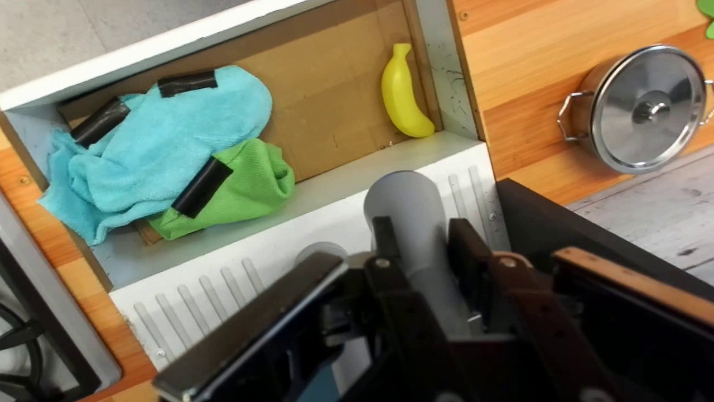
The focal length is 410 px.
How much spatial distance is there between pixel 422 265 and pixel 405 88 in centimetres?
26.0

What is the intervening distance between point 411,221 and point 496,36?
0.691 feet

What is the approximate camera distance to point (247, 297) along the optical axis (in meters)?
0.340

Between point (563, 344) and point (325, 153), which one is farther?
point (325, 153)

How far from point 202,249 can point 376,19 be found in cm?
25.1

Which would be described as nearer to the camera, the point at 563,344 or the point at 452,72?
the point at 563,344

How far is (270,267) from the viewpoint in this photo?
0.337m

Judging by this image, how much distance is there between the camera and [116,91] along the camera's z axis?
1.145ft

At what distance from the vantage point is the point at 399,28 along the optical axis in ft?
1.231

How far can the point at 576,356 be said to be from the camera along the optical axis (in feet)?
0.264

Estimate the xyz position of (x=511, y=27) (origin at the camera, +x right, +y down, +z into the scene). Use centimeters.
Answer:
(11.5, -13.0, 30.5)

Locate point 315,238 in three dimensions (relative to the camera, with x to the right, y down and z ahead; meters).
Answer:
(-0.034, 0.030, 0.336)

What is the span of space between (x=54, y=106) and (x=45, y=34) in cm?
53.0

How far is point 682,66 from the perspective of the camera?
306mm

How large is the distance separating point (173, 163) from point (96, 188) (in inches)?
2.62

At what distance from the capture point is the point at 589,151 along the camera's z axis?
0.324 meters

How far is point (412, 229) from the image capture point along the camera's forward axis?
0.524 ft

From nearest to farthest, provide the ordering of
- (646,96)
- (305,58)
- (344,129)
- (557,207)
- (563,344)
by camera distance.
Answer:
(563,344), (557,207), (646,96), (305,58), (344,129)

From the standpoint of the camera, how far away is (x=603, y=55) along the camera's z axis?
322mm

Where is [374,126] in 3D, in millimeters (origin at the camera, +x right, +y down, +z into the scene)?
(17, -75, 404)

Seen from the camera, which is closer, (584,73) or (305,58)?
(584,73)

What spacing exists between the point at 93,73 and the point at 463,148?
27.8 centimetres

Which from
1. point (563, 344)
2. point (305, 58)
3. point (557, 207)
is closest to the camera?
point (563, 344)
